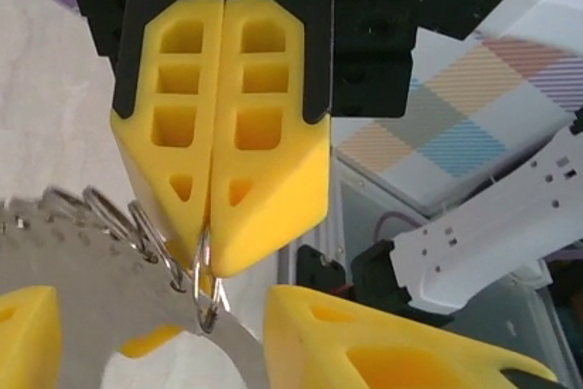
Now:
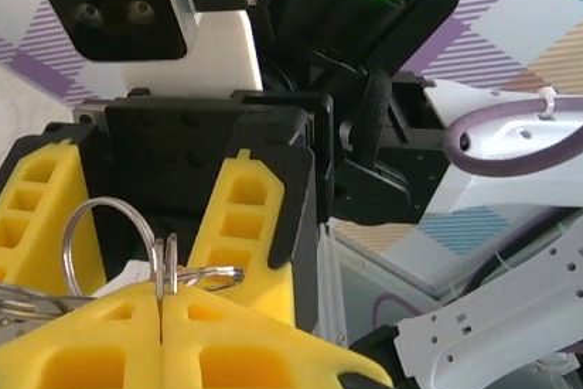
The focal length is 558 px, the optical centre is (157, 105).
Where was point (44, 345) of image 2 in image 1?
on the gripper
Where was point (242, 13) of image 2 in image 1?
moved
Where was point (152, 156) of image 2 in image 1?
moved
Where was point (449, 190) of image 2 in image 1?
moved
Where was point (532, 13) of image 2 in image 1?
out of view
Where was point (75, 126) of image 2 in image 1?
moved
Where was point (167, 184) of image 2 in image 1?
moved
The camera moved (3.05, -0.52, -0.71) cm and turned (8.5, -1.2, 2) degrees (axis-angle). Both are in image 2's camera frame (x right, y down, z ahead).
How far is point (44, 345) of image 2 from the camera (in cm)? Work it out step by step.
In image 1: it moves with the camera, so can't triangulate
Depth by eye: about 7.1 cm
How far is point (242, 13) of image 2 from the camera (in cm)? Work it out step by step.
In image 1: it moved, so can't triangulate
Depth by eye: about 18.6 cm
